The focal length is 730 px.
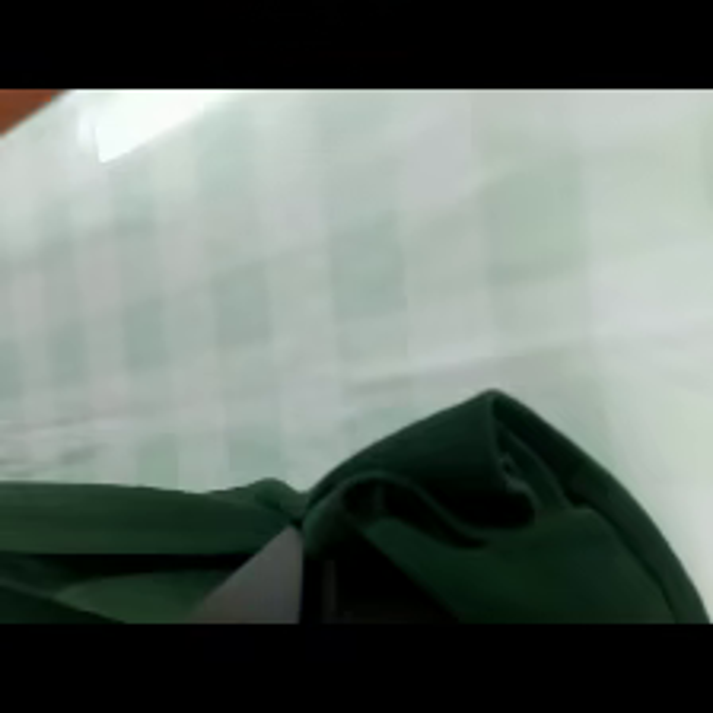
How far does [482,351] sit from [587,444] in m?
0.054

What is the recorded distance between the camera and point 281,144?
34.9 centimetres

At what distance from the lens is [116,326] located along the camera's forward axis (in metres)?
0.439

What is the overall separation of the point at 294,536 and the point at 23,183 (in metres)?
0.408

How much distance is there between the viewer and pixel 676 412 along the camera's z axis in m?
0.247

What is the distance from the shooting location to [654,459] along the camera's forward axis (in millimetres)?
252

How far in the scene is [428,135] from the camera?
0.985 ft

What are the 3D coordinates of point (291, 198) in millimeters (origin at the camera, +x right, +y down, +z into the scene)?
(-9, -94, 347)

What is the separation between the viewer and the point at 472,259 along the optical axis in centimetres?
29.1

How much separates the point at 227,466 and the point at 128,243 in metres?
0.147

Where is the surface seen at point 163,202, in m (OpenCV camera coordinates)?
(-0.081, -0.108, 0.405)

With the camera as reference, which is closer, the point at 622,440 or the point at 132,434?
the point at 622,440

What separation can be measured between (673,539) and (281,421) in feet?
0.587

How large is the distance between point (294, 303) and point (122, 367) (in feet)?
0.454

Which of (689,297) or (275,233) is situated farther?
(275,233)

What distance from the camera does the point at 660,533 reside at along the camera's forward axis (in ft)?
0.827

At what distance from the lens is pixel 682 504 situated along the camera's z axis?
0.247 metres

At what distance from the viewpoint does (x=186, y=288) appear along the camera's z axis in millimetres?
398

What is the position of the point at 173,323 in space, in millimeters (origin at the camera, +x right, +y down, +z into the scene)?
(-76, -41, 406)

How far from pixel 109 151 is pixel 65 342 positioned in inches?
4.89

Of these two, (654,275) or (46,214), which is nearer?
(654,275)
